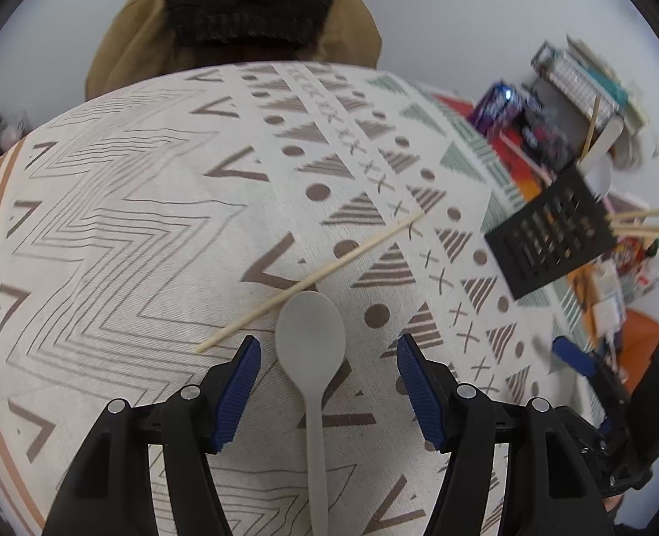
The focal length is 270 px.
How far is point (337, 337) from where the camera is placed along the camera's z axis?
146 mm

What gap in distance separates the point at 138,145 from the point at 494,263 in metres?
0.33

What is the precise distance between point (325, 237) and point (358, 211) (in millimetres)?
38

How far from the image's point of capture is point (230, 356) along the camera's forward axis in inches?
5.02

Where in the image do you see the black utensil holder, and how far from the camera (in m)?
(552,235), 0.173 m

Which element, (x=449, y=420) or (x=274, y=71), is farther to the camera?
(x=274, y=71)

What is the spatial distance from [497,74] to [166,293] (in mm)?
1027

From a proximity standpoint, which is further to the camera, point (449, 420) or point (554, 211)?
point (554, 211)

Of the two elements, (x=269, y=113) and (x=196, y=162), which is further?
(x=269, y=113)

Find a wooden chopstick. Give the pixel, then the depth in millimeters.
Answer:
[311,279], 160 millimeters

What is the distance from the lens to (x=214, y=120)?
0.637ft

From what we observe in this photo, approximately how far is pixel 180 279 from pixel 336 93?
0.27 metres

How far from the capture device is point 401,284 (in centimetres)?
18.0

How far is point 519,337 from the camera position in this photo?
20.1 centimetres

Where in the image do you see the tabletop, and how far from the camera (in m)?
(107,218), 0.131 m

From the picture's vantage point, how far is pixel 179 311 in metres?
0.13

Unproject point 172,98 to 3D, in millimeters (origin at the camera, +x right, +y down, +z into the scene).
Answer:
(-155, -168, 195)

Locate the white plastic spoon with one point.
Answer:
(311, 341)

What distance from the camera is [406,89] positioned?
34.5 cm

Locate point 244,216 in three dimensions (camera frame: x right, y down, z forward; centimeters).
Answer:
(-5.4, -3.2, 16.3)

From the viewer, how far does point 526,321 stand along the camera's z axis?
8.45 inches
